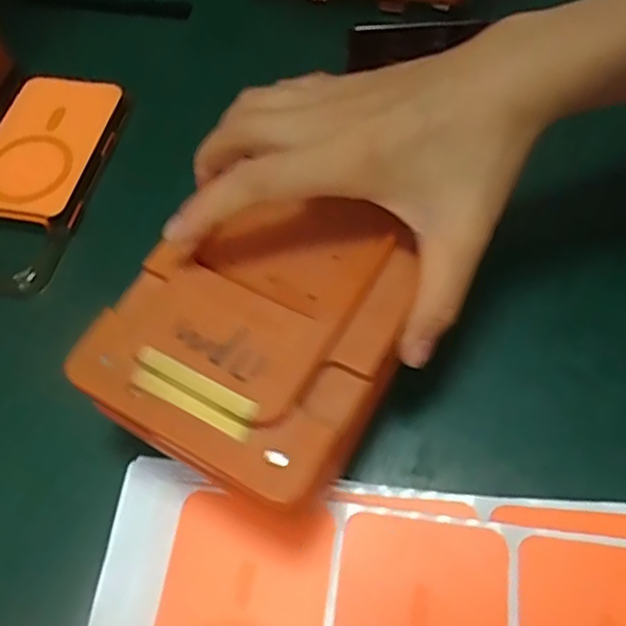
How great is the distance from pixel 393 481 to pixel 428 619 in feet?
0.193

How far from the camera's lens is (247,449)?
247mm

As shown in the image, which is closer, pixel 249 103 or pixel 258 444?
pixel 258 444

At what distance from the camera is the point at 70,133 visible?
412 mm

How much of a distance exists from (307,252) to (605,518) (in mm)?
173

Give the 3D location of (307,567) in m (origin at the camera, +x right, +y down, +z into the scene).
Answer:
(-0.002, 0.109, 0.282)

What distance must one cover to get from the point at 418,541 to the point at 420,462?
0.119 ft

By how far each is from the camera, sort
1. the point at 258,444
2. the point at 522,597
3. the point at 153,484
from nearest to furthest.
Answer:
the point at 258,444 → the point at 522,597 → the point at 153,484

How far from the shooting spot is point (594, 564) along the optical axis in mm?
276

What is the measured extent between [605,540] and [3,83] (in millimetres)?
449

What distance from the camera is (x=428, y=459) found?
1.000 feet

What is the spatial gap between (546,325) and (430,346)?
4.29 inches

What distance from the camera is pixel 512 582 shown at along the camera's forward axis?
274mm

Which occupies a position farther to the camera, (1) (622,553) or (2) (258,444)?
(1) (622,553)

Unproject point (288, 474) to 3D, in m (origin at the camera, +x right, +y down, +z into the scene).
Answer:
(-0.009, 0.060, 0.246)

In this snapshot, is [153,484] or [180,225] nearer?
[180,225]

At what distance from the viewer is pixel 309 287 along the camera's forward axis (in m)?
0.273

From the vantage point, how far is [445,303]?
0.874 feet

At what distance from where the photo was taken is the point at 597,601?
10.58 inches

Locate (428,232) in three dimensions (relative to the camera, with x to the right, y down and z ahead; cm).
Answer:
(4.7, -3.3, 26.5)

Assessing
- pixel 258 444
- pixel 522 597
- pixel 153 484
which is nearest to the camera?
pixel 258 444

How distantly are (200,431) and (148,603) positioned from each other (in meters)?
0.087

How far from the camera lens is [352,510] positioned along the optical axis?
0.955ft
